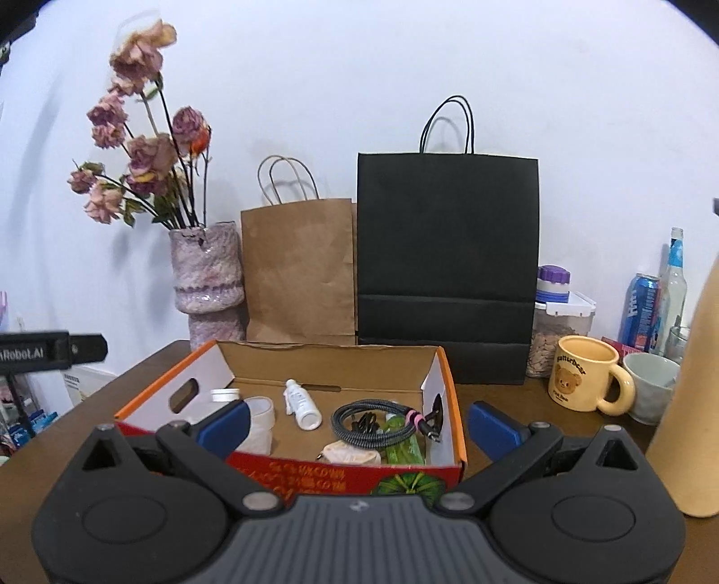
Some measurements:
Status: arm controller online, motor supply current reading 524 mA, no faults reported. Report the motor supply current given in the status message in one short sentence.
The motor supply current is 524 mA.

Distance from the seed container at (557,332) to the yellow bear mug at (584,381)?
4.0 inches

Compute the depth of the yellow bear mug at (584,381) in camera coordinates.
14.3 inches

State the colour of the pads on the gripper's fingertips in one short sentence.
The fingertip pads are blue.

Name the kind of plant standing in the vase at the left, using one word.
Flowers

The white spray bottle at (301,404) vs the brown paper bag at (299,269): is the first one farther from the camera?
no

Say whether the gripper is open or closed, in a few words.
The gripper is open.

